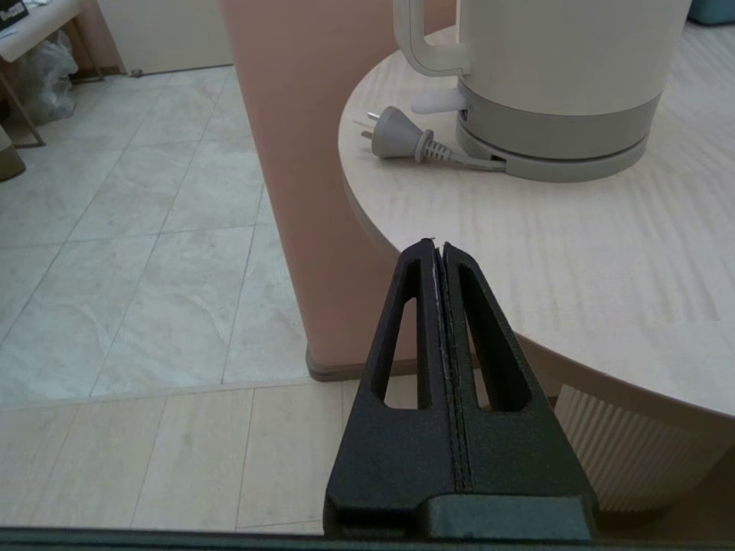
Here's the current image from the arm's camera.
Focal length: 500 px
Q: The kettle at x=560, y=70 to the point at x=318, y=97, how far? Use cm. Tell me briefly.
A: Looks like 46.7 cm.
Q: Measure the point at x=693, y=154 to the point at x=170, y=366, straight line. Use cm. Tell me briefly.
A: Somewhere around 112.8 cm.
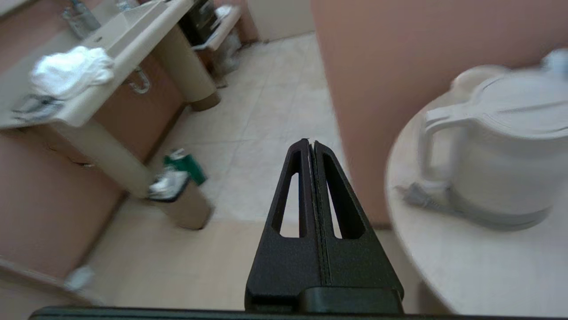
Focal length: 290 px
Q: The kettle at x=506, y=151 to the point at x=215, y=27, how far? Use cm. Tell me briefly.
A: Looks like 234.0 cm.
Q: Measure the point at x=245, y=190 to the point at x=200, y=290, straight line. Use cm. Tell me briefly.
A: Somewhere around 54.9 cm.
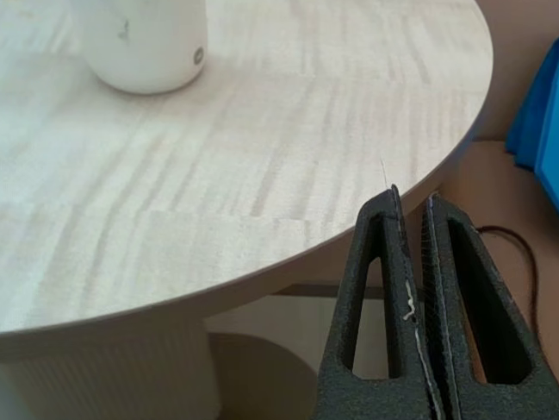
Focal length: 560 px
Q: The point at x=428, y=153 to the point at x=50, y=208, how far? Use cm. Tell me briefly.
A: Looks like 18.6 cm.
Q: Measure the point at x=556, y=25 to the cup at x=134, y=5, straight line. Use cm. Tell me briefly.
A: Somewhere around 67.0 cm.
